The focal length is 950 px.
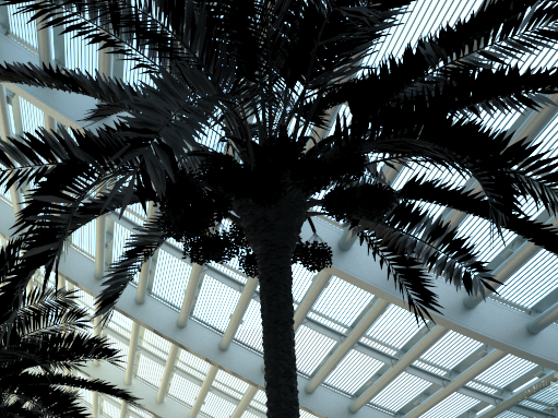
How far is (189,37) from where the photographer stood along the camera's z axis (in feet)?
23.8

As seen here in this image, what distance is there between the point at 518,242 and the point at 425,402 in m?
5.71

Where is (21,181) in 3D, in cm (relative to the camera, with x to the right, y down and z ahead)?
(-193, -21, 718)

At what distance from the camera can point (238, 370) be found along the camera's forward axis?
18.7 m

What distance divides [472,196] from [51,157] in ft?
10.3

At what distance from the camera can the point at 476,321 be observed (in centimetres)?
1335

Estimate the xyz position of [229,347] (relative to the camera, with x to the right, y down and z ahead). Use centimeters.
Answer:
(-97, 274, 1887)

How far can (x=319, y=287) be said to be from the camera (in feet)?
48.2

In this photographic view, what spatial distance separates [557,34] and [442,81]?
2.74 feet

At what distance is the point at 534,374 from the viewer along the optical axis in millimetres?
15547

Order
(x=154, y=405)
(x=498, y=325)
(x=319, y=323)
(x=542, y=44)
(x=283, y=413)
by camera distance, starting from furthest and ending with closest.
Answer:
(x=154, y=405) > (x=319, y=323) > (x=498, y=325) > (x=542, y=44) > (x=283, y=413)

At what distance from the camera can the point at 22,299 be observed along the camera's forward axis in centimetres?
1234

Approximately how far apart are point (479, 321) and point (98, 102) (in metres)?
6.04

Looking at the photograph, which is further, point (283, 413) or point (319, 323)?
point (319, 323)

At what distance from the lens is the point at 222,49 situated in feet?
22.1

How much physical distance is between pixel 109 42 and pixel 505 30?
2.82 m

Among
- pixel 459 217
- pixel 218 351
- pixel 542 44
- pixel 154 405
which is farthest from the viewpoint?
pixel 154 405

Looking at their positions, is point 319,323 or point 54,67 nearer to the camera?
point 54,67

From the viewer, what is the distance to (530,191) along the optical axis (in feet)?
24.9

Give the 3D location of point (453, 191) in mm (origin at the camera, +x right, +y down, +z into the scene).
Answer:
(1288, -110, 7321)

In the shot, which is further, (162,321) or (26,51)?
(162,321)

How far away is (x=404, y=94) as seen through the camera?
6.88 m

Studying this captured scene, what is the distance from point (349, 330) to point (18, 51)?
6992 millimetres
